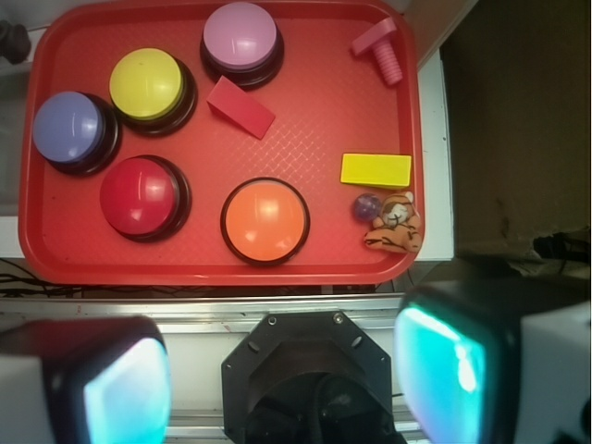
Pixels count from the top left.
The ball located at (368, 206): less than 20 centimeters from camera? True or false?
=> False
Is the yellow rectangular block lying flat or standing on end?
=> The yellow block is lying flat.
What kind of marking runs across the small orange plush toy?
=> Dark stripes
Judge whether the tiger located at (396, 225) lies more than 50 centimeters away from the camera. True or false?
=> False
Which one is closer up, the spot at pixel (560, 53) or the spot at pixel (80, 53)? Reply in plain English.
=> The spot at pixel (560, 53) is nearer.
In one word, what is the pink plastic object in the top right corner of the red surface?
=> Bolt
